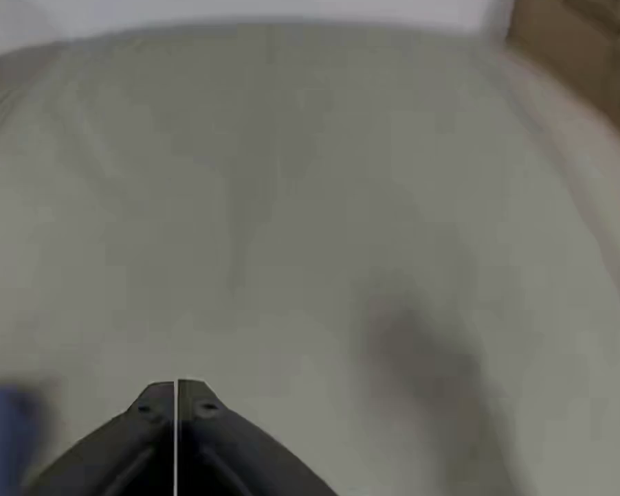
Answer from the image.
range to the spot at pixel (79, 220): 34.2 centimetres
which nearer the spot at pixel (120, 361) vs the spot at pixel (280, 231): the spot at pixel (120, 361)
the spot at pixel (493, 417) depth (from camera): 28.5 centimetres
